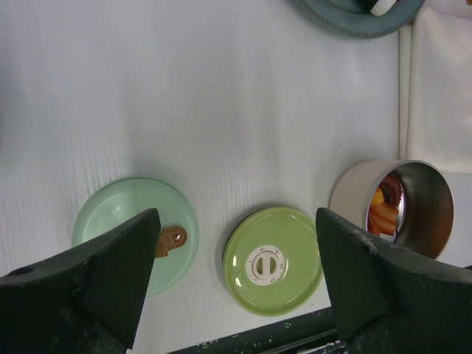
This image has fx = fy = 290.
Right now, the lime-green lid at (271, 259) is seventeen centimetres from the gripper tips.
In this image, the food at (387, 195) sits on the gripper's right.
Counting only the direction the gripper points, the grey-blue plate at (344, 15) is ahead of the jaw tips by twenty-four centimetres.
